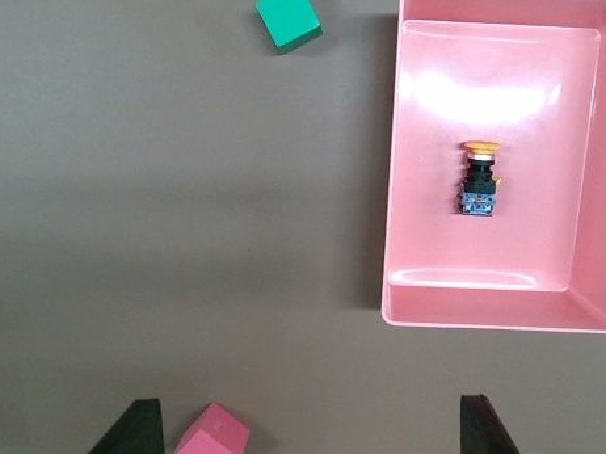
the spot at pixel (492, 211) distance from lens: 57 centimeters
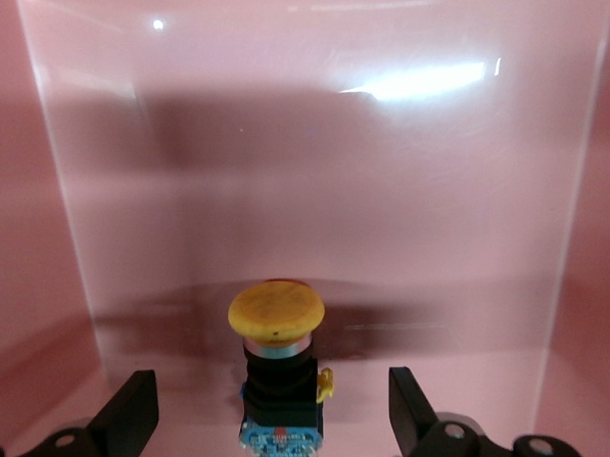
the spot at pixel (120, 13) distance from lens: 15 centimeters
